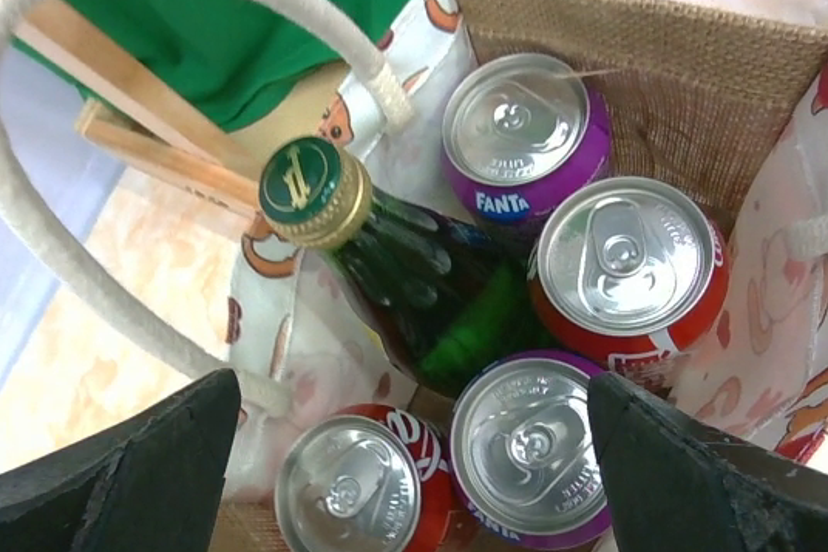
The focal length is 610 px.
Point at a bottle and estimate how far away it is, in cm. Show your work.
Pixel: (427, 280)
Edge pixels: (353, 305), (441, 216)
Apparent span = sqrt((441 - 353)**2 + (305 - 216)**2) = 125 px
Real span ~ 4.3 cm
Depth = focal length * real span / apparent span = 610 * 4.3 / 125 = 21.0 cm
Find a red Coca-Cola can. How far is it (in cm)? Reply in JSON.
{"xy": [373, 515], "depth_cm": 20.0}
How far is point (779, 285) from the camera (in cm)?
18.9
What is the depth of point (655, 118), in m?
0.227
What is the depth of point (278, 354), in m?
0.214
